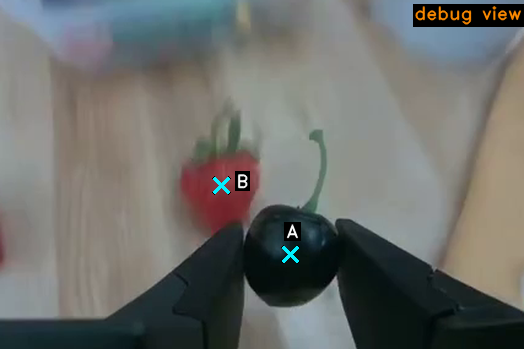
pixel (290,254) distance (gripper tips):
1.4 centimetres
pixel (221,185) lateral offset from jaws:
left: 2.2 centimetres
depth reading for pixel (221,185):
15.1 centimetres
